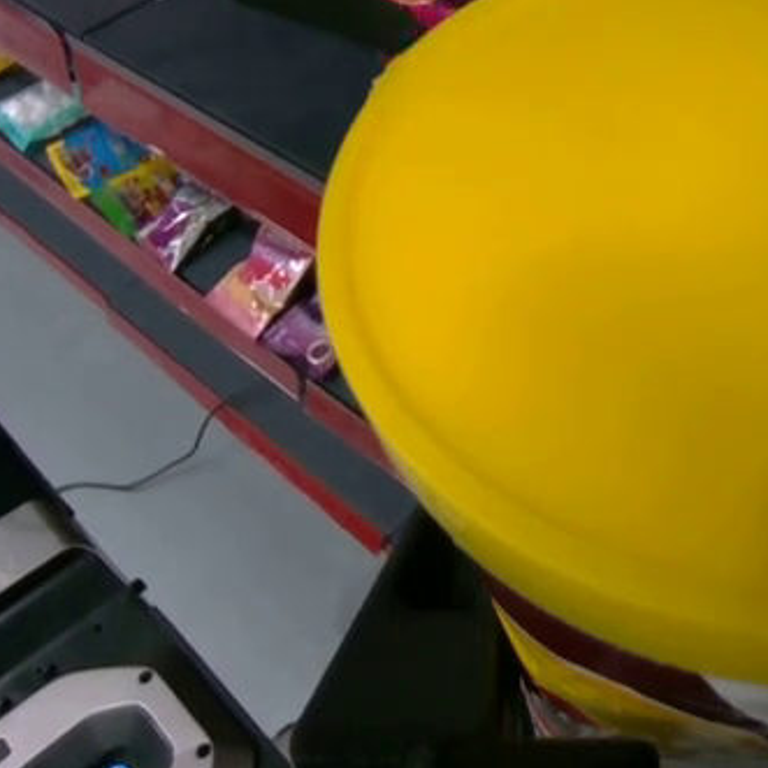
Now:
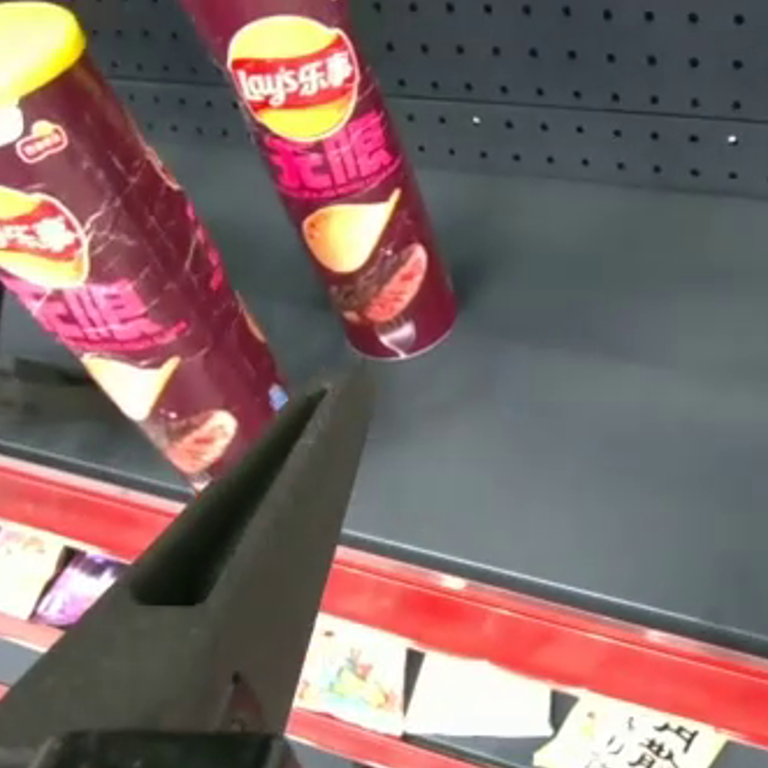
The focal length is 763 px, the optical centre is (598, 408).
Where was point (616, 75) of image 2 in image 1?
out of view
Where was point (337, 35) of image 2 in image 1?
out of view
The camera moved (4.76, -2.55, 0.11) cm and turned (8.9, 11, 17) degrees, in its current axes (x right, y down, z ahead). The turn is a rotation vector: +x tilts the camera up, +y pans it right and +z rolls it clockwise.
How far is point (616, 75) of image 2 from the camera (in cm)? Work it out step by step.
Same point in image 1: out of view, so can't triangulate
Estimated depth ≈ 45.4 cm
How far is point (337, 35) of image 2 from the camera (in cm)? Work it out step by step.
Same point in image 1: out of view, so can't triangulate
Estimated depth ≈ 29.2 cm
